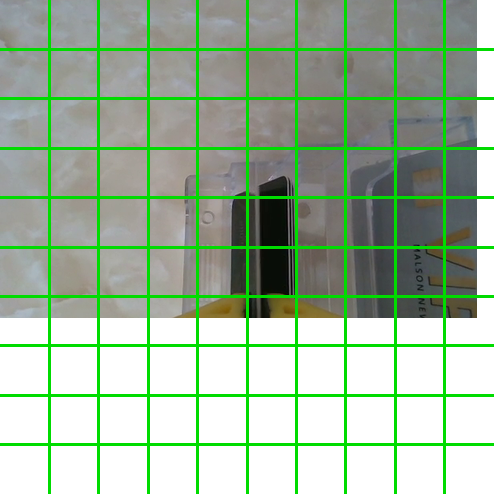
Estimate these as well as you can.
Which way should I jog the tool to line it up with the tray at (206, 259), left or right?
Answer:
left
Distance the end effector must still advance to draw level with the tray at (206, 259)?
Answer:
7.4 centimetres
